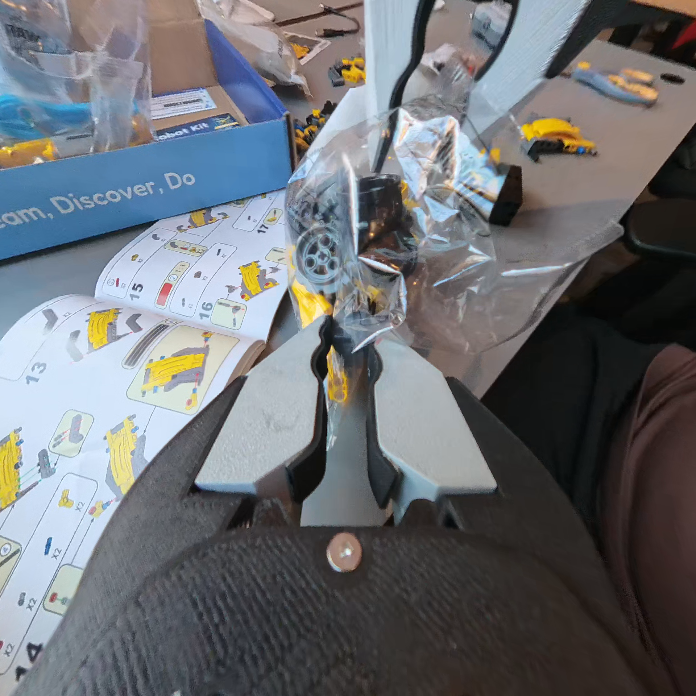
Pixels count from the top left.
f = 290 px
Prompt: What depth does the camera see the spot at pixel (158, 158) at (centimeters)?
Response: 20.6cm

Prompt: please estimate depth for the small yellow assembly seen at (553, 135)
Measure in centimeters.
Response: 32.2cm

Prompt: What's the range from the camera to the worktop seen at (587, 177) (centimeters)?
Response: 30.7cm

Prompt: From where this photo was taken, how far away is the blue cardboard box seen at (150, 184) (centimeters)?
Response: 21.6cm

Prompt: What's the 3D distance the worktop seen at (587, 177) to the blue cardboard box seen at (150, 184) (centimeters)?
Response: 41.3cm

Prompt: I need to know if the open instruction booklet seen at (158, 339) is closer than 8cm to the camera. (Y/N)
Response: N

